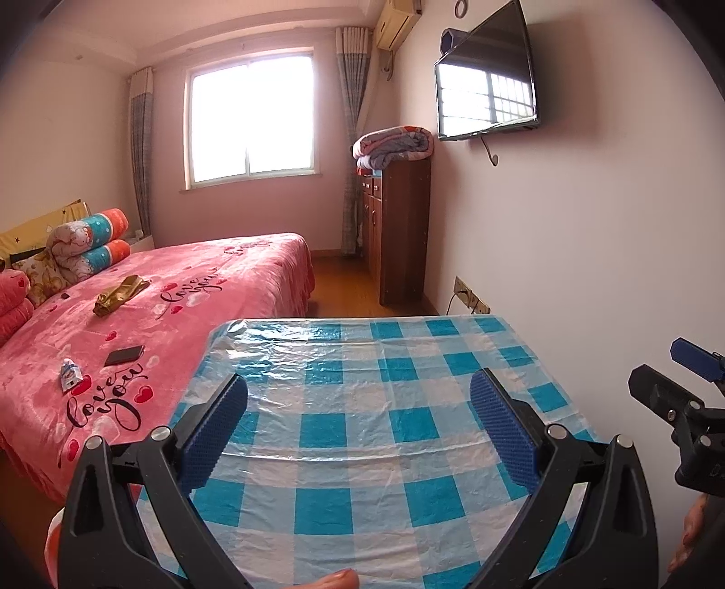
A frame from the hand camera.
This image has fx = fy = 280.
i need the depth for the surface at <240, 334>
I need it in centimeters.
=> About 49.6 centimeters.
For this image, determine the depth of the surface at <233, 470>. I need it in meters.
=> Roughly 0.245 meters.
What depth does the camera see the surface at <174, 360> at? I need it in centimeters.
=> 56.4 centimeters or so.
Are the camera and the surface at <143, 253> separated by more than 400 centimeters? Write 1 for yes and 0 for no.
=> 0
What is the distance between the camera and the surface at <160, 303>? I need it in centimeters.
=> About 84.4 centimeters.
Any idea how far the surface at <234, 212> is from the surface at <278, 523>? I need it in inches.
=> They're about 112.6 inches apart.
